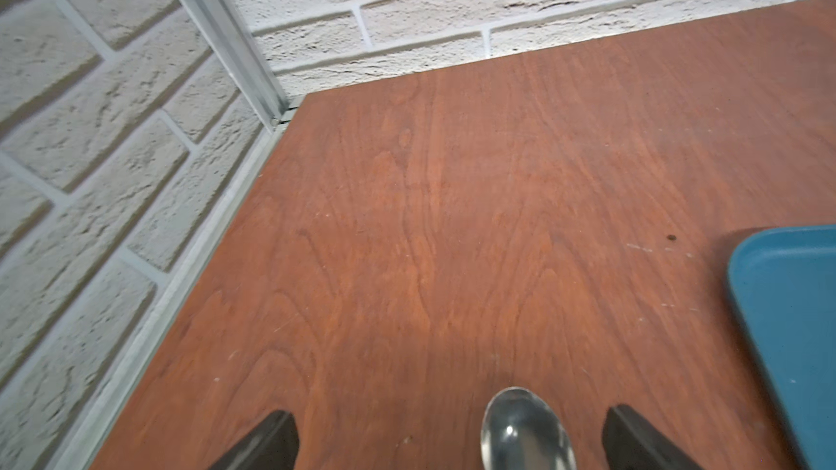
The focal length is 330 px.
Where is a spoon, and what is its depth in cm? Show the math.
Pixel: (529, 463)
Endpoints: (481, 451), (572, 451)
Size in pixels = 572 - 481 = 91 px
True size ~ 3.4 cm
Distance = focal length * true size / size in pixels = 330 * 3.4 / 91 = 12.3 cm
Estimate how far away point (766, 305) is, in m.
0.151
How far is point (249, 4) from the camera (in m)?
0.369
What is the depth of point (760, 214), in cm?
18.4
